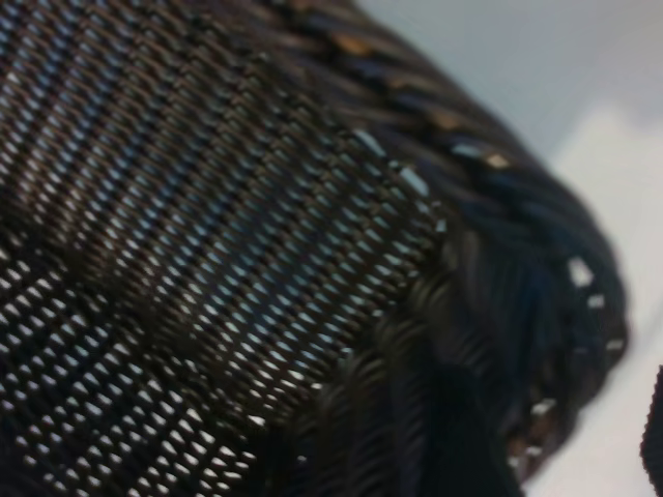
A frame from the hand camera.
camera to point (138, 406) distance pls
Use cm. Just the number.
29.9

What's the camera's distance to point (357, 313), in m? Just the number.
0.294

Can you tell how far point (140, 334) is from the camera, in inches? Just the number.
11.9

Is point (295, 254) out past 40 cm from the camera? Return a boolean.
False

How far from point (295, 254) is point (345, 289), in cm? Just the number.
3.3

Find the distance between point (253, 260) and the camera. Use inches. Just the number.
11.5

